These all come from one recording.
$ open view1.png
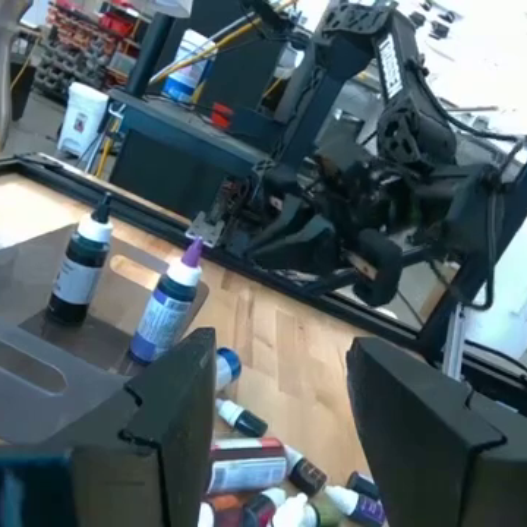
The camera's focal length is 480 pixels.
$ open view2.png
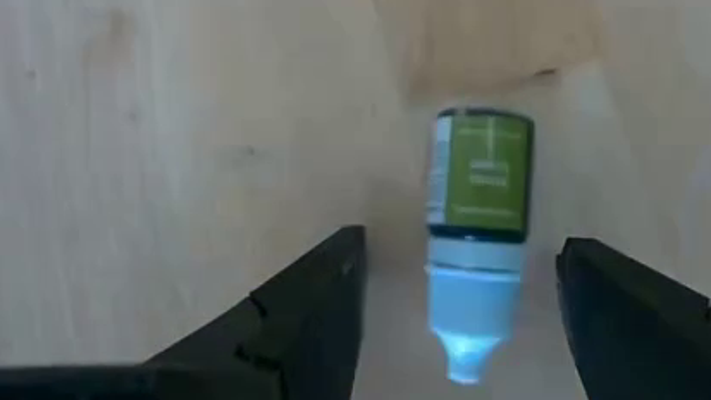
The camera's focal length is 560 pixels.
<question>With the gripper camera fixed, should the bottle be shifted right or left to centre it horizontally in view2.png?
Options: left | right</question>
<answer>left</answer>
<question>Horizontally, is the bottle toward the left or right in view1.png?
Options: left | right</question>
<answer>left</answer>
